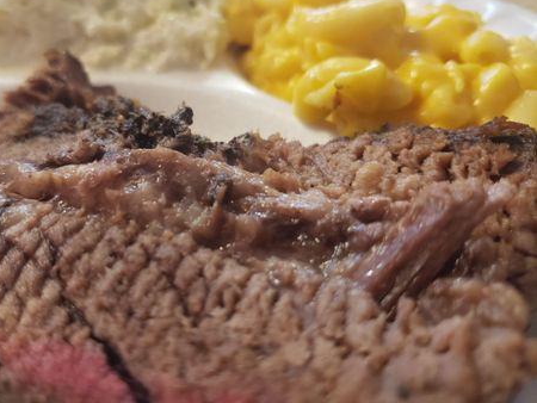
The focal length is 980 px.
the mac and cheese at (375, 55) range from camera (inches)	11.6
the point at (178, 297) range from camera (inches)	8.2
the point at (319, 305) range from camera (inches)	8.0
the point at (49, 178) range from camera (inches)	8.7
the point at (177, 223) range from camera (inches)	8.5
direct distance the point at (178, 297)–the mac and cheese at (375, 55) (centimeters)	12.1
